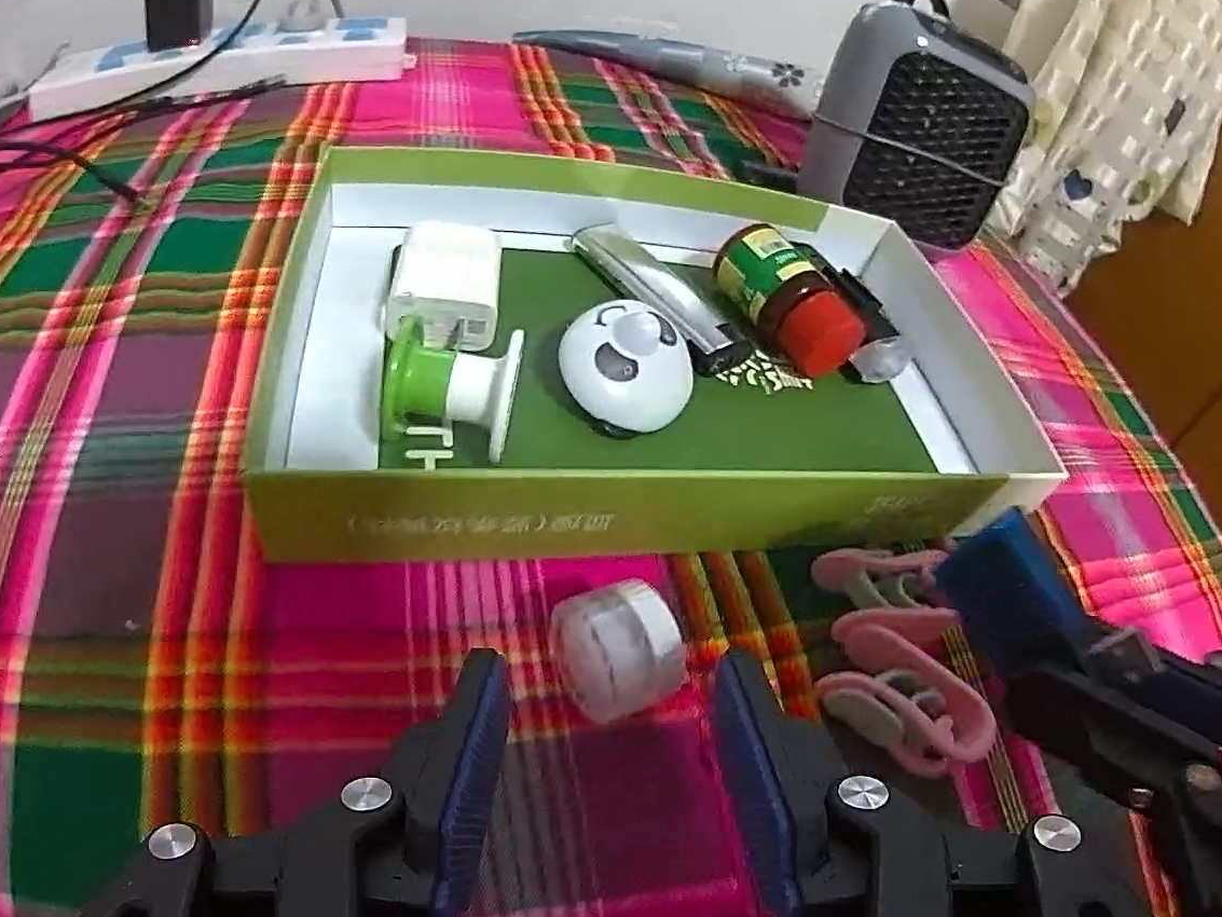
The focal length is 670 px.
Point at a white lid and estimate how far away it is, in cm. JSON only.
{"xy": [617, 649], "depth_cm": 12.9}
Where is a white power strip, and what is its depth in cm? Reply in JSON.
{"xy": [347, 51], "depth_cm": 30.5}
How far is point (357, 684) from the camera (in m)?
0.132
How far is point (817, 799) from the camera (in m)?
0.077
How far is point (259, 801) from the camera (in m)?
0.112
